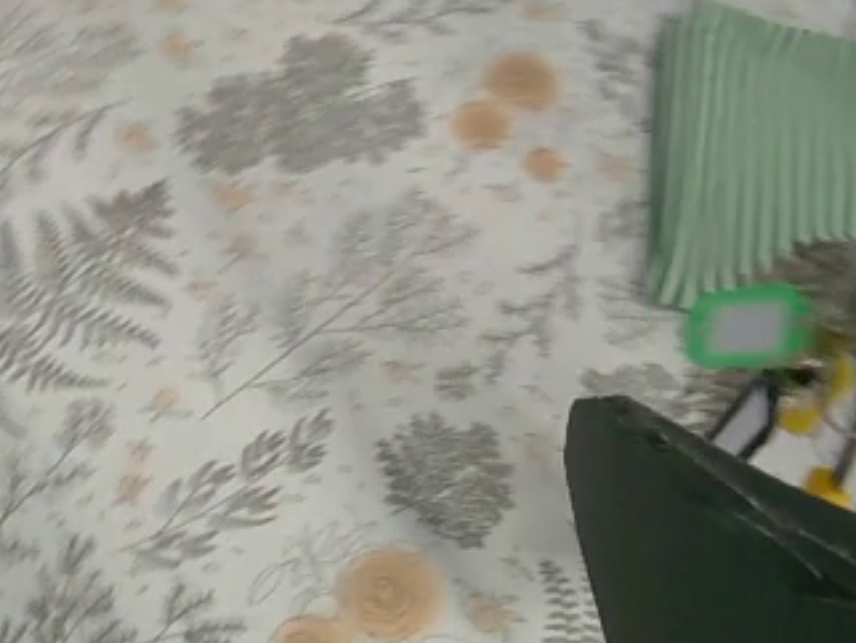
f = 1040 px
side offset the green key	Right by 124 millimetres
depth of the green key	267 millimetres
